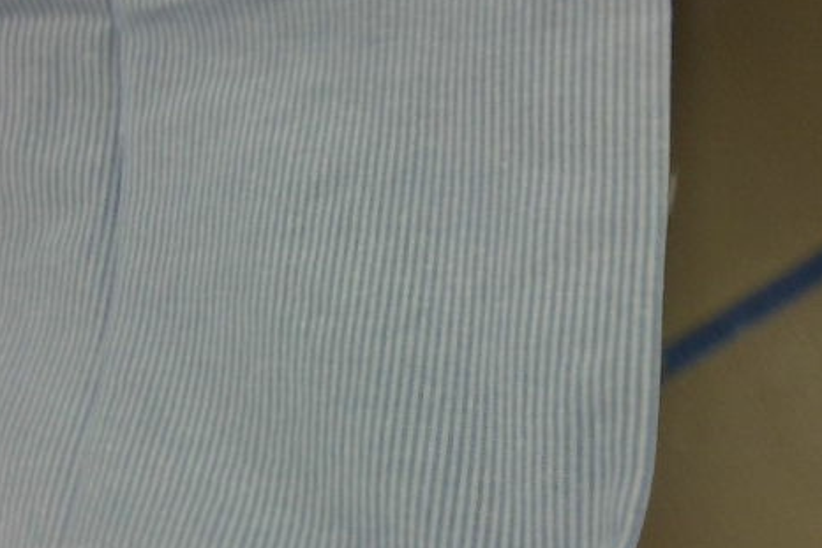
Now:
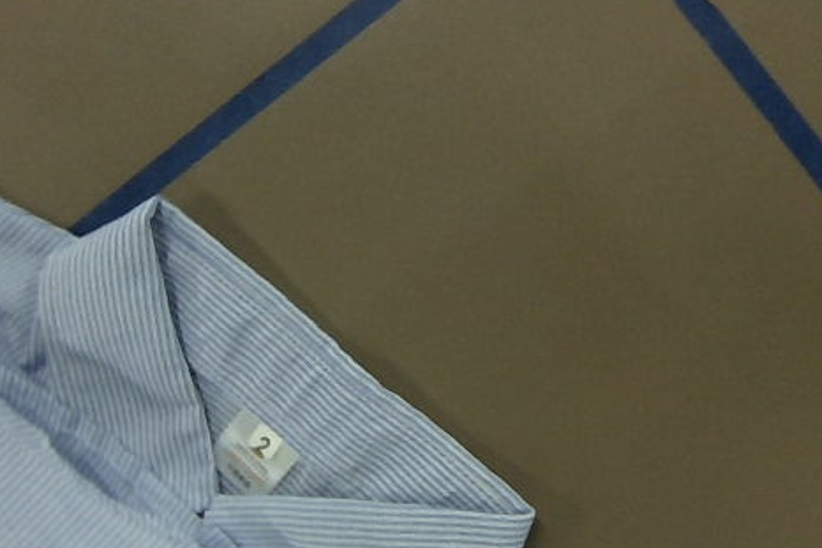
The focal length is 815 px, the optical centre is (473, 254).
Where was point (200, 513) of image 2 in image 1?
out of view
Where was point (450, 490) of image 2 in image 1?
out of view
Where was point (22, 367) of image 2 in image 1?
out of view
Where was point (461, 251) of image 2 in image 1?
out of view
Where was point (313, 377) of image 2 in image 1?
out of view
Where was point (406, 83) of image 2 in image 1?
out of view
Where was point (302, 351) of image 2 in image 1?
out of view
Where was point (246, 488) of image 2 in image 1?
out of view
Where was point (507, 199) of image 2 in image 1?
out of view
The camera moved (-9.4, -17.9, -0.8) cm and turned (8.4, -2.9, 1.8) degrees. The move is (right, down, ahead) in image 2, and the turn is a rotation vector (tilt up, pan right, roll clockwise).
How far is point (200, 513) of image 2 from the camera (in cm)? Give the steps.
In image 1: out of view, so can't triangulate
Estimated depth ≈ 27.5 cm
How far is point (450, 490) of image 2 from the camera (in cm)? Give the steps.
In image 1: out of view, so can't triangulate
Estimated depth ≈ 26.8 cm
